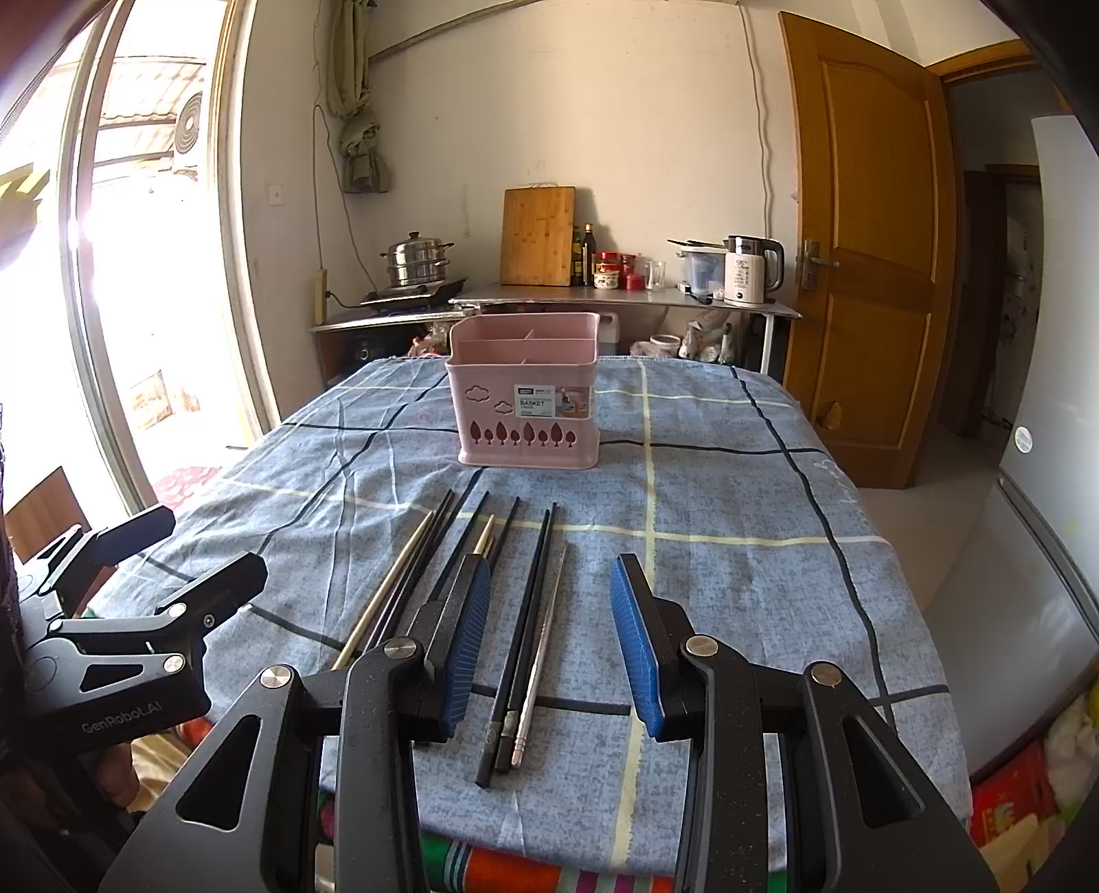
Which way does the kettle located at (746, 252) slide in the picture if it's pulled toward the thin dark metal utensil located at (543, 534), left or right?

Left

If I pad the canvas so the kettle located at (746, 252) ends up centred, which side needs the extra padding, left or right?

Right

